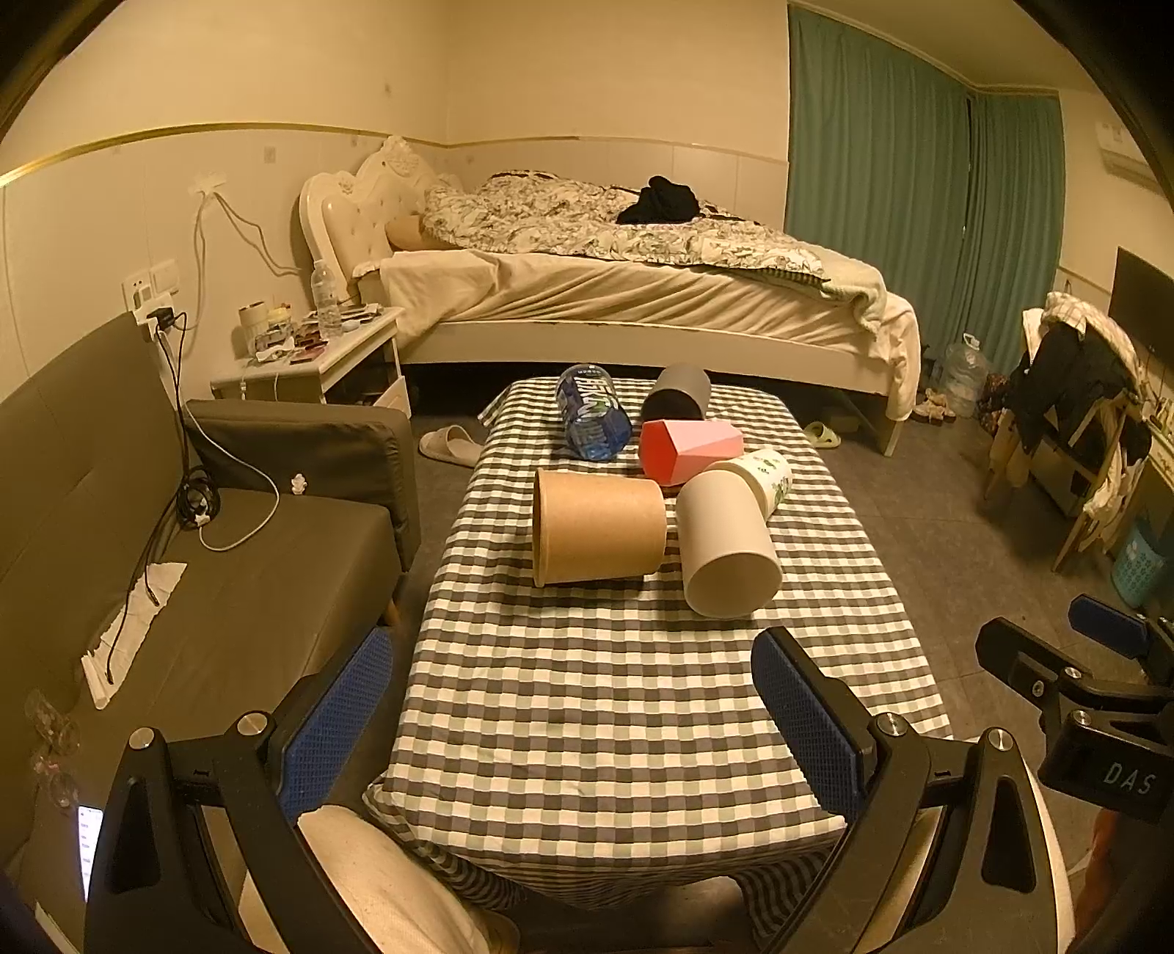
will need to grip the blue bottle at pixel [596, 422], how wide is it
A) 127 millimetres B) 61 millimetres
=> B) 61 millimetres
will need to grip the brown paper cup at pixel [596, 525], how wide is it
A) 172 millimetres B) 325 millimetres C) 48 millimetres D) 91 millimetres
=> D) 91 millimetres
The brown paper cup at pixel [596, 525] and the blue bottle at pixel [596, 422]: which is further from the camera?
A) the blue bottle B) the brown paper cup
=> A) the blue bottle
Report the depth value at the plain white cup at pixel [731, 571].
A) 172 millimetres B) 284 millimetres
=> B) 284 millimetres
